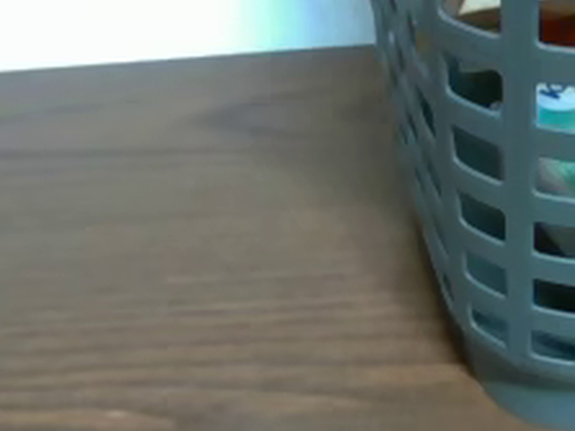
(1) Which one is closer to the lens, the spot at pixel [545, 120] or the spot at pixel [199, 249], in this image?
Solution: The spot at pixel [545, 120], I think.
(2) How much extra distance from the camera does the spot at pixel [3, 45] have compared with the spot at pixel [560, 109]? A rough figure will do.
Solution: Close to 40 centimetres.
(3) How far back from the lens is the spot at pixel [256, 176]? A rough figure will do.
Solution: Close to 47 centimetres.
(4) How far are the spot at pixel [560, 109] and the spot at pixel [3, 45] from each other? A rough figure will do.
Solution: Roughly 48 centimetres.
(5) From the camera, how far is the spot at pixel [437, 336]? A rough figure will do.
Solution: Maybe 35 centimetres.
